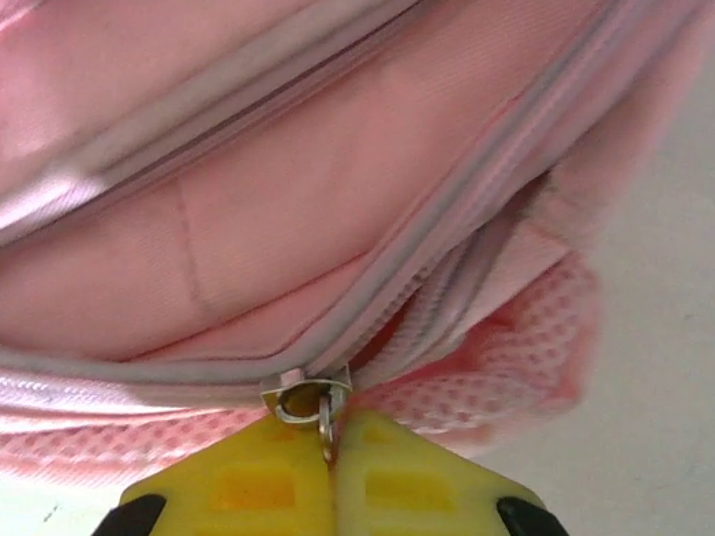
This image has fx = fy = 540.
hey which is further back, the spot at column 418, row 154 or the spot at column 682, row 164 -> The spot at column 682, row 164.
Next: the spot at column 3, row 445 or the spot at column 558, row 461, which is closer to the camera? -> The spot at column 3, row 445.
distance from camera to the spot at column 489, row 37? No need to be exact. -> 11 cm.
Measure the spot at column 558, row 461 to the spot at column 682, row 164, straight line. No need to be exact. -> 9 cm.
Estimate, in the real 3D scene, the distance from the spot at column 489, row 37 to the spot at column 418, row 154. No need to be exact. -> 3 cm.
Depth of the spot at column 628, row 396 from the viewer? No need to be exact. -> 15 cm.
